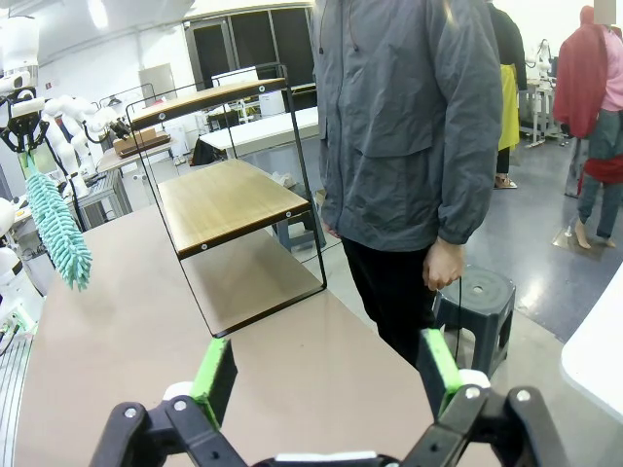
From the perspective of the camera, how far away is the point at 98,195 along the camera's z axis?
2020mm

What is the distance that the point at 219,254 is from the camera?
760 millimetres

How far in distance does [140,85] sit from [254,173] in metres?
5.829

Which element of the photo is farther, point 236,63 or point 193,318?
point 236,63

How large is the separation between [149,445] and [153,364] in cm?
46.8

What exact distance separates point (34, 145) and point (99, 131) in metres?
1.751

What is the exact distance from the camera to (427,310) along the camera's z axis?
0.792m

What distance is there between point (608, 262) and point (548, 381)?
1.032 metres

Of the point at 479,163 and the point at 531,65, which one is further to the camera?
the point at 531,65

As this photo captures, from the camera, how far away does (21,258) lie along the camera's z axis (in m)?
1.950

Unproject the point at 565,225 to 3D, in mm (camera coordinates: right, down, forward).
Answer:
(1709, -119, 1936)

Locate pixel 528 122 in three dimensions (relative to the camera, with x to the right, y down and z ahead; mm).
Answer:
(2656, -1487, 3565)

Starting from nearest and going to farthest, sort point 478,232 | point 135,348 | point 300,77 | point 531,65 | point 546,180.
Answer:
1. point 135,348
2. point 478,232
3. point 546,180
4. point 531,65
5. point 300,77

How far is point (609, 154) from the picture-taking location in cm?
140.1

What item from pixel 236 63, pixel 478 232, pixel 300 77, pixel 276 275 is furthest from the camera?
pixel 300 77

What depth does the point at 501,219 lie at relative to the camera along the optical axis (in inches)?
85.48

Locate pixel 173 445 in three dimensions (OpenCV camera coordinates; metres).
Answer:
(-0.043, 0.063, 0.090)

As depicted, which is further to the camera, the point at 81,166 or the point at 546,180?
the point at 546,180

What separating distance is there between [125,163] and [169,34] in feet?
15.531

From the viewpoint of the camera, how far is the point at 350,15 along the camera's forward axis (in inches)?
21.60

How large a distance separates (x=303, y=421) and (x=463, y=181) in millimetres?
426

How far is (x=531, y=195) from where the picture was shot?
2385mm

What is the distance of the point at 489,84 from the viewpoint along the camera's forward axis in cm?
45.6
